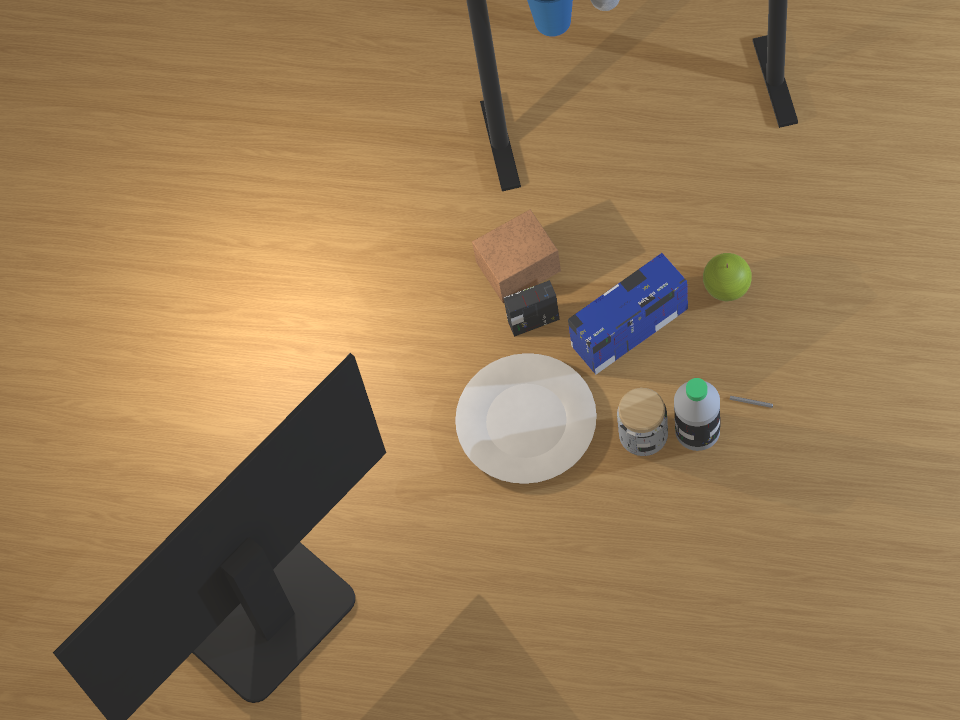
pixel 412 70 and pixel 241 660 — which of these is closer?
pixel 241 660

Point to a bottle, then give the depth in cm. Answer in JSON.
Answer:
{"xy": [697, 414], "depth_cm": 346.1}

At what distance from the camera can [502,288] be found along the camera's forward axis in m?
3.647

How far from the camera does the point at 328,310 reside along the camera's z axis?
146.12 inches

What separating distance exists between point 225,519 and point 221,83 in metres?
0.966

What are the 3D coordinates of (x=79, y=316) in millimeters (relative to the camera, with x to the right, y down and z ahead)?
(-608, -66, 3745)

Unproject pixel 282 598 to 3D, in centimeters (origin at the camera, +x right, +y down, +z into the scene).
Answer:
(-27.5, 33.2, 343.2)

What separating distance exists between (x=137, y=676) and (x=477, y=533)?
55.1cm

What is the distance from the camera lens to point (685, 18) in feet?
12.685

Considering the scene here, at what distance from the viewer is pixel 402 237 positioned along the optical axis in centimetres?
375.1

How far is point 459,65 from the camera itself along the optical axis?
152.28 inches

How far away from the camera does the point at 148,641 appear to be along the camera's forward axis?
3.231 metres

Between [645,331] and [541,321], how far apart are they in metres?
0.156

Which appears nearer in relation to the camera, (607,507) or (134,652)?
(134,652)

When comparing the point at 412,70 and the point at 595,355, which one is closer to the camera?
the point at 595,355

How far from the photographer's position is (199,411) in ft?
12.013

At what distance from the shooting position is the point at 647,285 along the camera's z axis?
3.575 m

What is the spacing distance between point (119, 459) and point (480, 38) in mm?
817
